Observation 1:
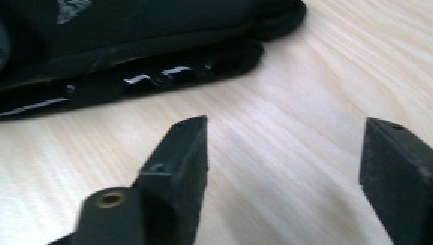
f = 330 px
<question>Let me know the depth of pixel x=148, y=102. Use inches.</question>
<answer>5.8 inches</answer>
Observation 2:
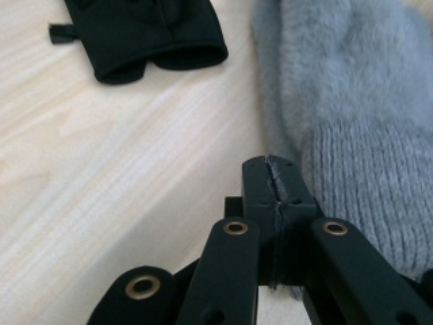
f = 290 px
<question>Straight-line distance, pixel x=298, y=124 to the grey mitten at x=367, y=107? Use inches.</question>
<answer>1.5 inches</answer>
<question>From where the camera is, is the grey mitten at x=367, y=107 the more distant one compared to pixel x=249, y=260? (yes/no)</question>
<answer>Yes</answer>
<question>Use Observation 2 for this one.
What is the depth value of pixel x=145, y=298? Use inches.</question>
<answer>2.2 inches</answer>
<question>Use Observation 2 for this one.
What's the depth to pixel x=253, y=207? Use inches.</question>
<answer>3.1 inches</answer>
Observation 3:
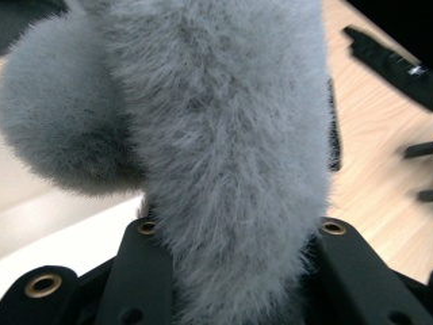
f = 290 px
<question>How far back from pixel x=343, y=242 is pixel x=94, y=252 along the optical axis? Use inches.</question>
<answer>8.6 inches</answer>
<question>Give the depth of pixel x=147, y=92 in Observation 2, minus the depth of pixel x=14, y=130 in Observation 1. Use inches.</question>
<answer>1.5 inches</answer>
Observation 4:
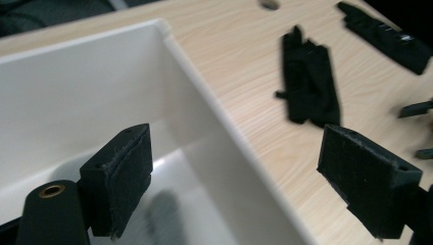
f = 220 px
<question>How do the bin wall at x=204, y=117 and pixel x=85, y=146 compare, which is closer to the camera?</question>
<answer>The bin wall at x=204, y=117</answer>
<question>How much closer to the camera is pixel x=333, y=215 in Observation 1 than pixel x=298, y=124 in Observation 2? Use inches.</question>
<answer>1.8 inches</answer>
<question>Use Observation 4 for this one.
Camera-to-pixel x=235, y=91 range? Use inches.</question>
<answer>13.3 inches</answer>
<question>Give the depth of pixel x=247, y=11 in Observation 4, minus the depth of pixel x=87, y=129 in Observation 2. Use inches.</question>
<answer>10.6 inches</answer>
